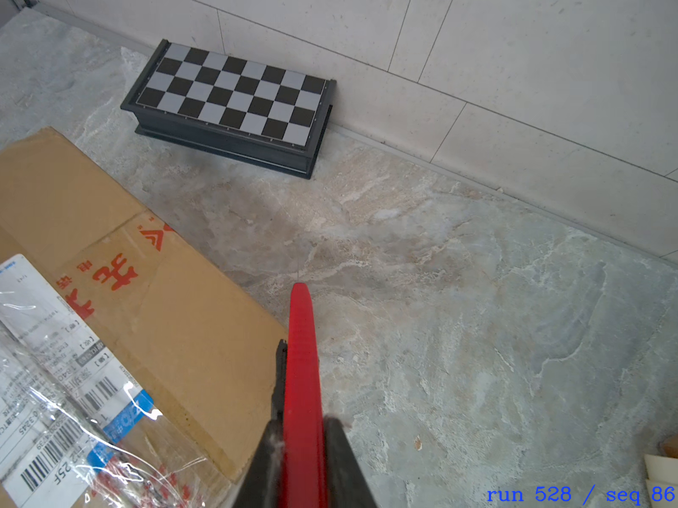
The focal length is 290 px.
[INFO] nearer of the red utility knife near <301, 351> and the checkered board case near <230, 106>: red utility knife
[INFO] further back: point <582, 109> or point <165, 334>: point <582, 109>
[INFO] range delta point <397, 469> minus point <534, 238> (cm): -12.7
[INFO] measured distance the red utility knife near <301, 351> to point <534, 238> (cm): 38.5
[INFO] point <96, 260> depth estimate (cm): 16.5
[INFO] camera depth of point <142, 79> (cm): 35.1
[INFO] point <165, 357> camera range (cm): 15.6
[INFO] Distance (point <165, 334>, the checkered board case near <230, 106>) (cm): 29.6
